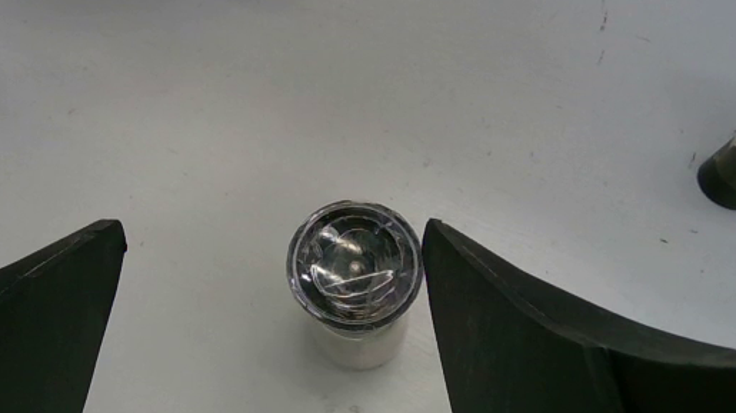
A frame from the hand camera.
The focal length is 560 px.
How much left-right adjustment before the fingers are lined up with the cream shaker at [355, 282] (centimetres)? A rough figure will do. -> 3 cm to the right.
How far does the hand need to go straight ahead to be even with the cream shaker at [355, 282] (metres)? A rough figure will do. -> Estimated 0.04 m.
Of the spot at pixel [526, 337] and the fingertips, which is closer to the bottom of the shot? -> The spot at pixel [526, 337] is closer to the bottom edge than the fingertips.
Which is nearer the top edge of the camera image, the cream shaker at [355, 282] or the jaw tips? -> The jaw tips are closer to the top edge than the cream shaker at [355, 282].
